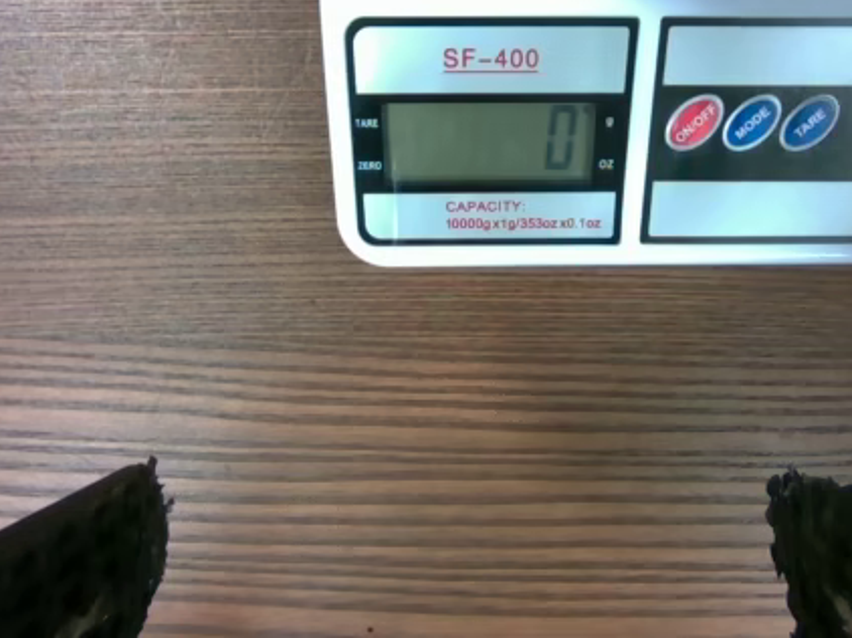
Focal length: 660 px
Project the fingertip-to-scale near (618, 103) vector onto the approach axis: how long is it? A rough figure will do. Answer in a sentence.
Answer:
Along the tool axis, the scale sits beyond the tool tip by 90 millimeters.
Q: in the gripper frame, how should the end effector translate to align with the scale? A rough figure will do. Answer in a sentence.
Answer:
The lateral and vertical move bringing the gripper in line with the scale is 33 millimeters to the right and 40 millimeters up.
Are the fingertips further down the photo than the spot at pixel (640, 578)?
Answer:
No.
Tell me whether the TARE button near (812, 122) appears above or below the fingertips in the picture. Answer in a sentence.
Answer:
The TARE button near (812, 122) appears above the fingertips in the picture.
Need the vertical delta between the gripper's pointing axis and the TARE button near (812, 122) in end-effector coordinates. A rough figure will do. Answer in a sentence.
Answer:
Relative to where the jaws point in the wrist view, the TARE button near (812, 122) is 36 millimeters up.
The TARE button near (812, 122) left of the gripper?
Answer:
No
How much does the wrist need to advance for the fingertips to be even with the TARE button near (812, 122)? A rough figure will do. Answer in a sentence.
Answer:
Ignoring sideways offset, the TARE button near (812, 122) is ahead of the fingertips along the gripper's pointing direction by 91 millimeters.
